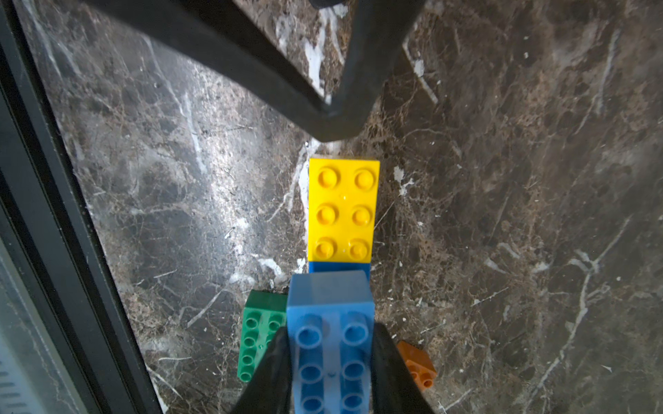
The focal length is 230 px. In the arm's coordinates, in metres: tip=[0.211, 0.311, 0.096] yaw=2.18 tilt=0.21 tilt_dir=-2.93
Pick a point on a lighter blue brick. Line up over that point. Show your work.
Lighter blue brick: pixel (330, 304)
Going straight down, the gripper lands at: (331, 339)
Error right in the image ≈ -0.002 m
Error up in the image ≈ 0.021 m
Image right, in the arm's axes = (cos(yaw), sin(yaw)) = (cos(2.18), sin(2.18)) = (-0.572, 0.820)
Image up, in the arm's axes = (-sin(yaw), cos(yaw)) = (-0.820, -0.572)
Move = error right * image right + error up * image up = -0.002 * (-0.572, 0.820) + 0.021 * (-0.820, -0.572) = (-0.016, -0.014) m
New position = tip + move = (0.211, 0.311) + (-0.016, -0.014) = (0.195, 0.297) m
Distance to move = sqrt((-0.016)^2 + (-0.014)^2) = 0.021 m
Lined up already (within 0.02 m)? 0.021 >= 0.02, so no
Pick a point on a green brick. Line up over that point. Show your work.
Green brick: pixel (256, 337)
Going straight down, the gripper lands at: (331, 339)
Error right in the image ≈ -0.049 m
Error up in the image ≈ -0.060 m
Image right, in the arm's axes = (cos(yaw), sin(yaw)) = (cos(2.18), sin(2.18)) = (-0.572, 0.820)
Image up, in the arm's axes = (-sin(yaw), cos(yaw)) = (-0.820, -0.572)
Move = error right * image right + error up * image up = -0.049 * (-0.572, 0.820) + (-0.060) * (-0.820, -0.572) = (0.077, -0.006) m
New position = tip + move = (0.211, 0.311) + (0.077, -0.006) = (0.288, 0.305) m
Distance to move = sqrt(0.077^2 + (-0.006)^2) = 0.077 m
Lined up already (within 0.02 m)? 0.077 >= 0.02, so no
